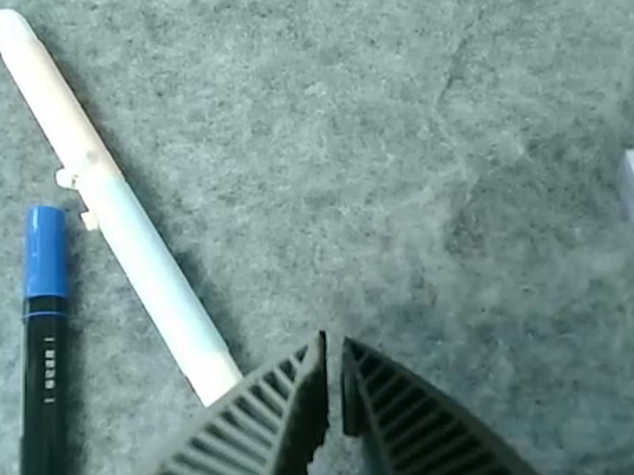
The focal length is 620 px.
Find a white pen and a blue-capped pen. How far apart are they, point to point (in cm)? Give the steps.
White pen: at (115, 207), depth: about 17.5 cm
Blue-capped pen: at (43, 345), depth: about 16.8 cm
Offset in the image plane: about 4.1 cm
Depth offset = 17.5 - 16.8 = 0.7 cm
Total distance = sqrt(offset in the image plane^2 + depth offset^2) = sqrt(4.1^2 + 0.7^2) = 4.2 cm
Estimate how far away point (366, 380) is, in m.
0.116
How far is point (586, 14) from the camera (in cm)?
18.5
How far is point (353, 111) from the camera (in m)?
0.187
